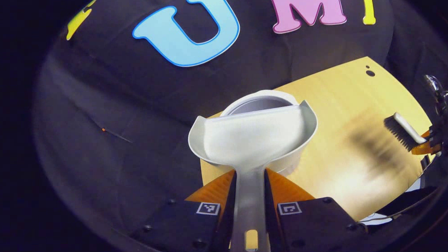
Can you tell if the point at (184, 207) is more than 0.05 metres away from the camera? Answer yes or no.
yes
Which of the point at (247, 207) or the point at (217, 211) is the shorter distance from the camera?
the point at (217, 211)
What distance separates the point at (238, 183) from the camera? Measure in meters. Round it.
approximately 0.11 metres
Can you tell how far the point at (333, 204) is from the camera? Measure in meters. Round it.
approximately 0.05 metres
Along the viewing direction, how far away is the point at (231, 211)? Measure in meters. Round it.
approximately 0.09 metres
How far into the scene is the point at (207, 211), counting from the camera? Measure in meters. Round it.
approximately 0.07 metres
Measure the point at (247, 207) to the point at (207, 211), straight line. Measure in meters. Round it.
approximately 0.04 metres
